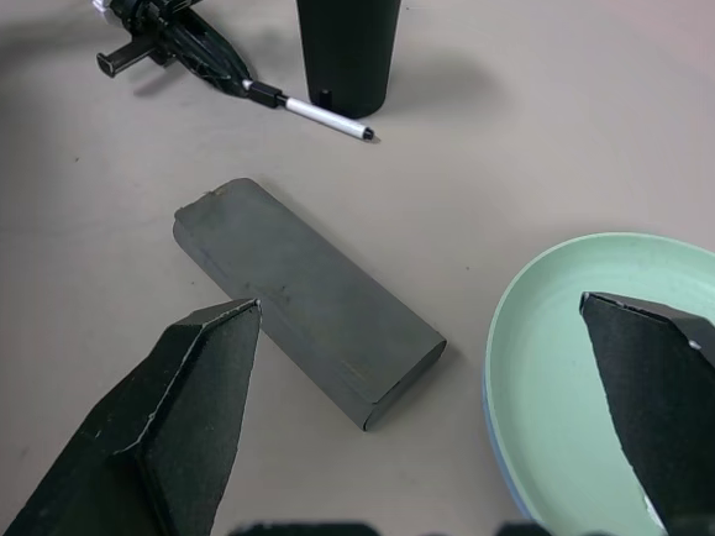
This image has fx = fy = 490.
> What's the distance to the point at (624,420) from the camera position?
Approximately 8.5 cm.
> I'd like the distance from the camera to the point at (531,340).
Looks like 23.6 cm.
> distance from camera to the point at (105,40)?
I'd estimate 37.7 cm.
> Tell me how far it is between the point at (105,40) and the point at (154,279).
24.2 cm or so.
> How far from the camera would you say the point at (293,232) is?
Maybe 25.3 cm.
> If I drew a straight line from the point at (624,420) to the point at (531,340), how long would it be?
Around 15.6 cm, point to point.
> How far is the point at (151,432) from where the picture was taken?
6.1 cm.
